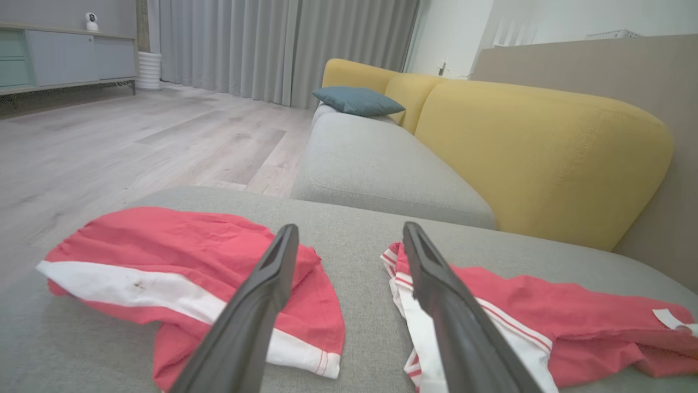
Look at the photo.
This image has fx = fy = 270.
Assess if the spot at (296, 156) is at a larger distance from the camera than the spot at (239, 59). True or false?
False
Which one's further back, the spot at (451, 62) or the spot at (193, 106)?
The spot at (193, 106)
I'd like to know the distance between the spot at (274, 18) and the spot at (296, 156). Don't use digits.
Two hundred thirty-nine centimetres
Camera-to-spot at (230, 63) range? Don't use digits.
Three hundred twenty-nine centimetres
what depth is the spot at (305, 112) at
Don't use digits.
Three hundred thirty-eight centimetres
